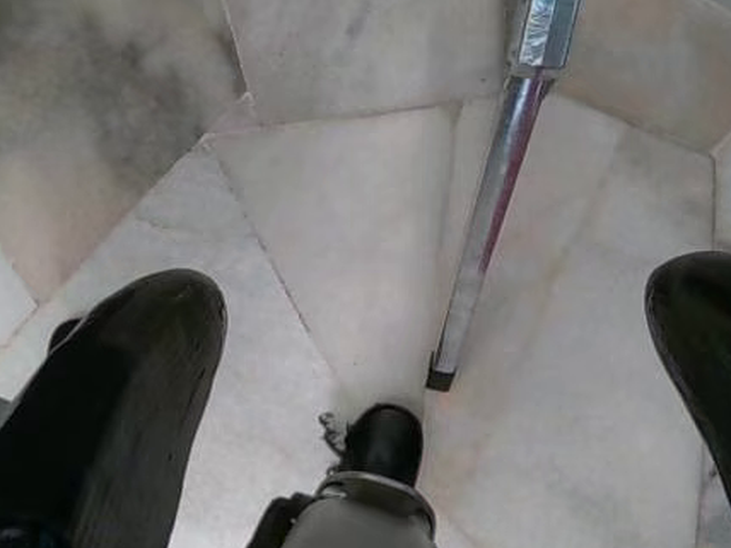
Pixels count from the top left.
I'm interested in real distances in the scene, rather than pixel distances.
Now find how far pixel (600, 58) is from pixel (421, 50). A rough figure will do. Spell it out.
Sixteen centimetres
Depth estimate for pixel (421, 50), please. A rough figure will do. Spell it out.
Sixty-three centimetres
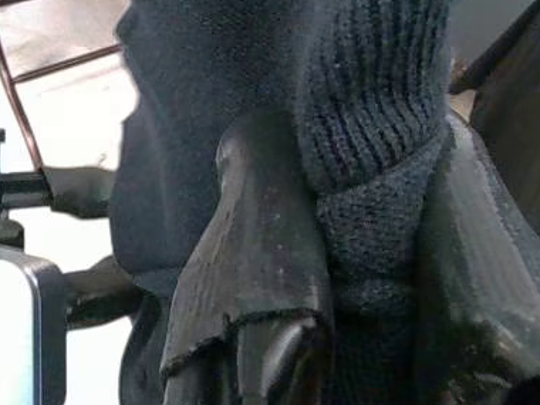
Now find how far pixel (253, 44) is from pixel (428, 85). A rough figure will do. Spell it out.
Four centimetres
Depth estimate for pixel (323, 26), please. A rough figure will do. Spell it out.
Six centimetres
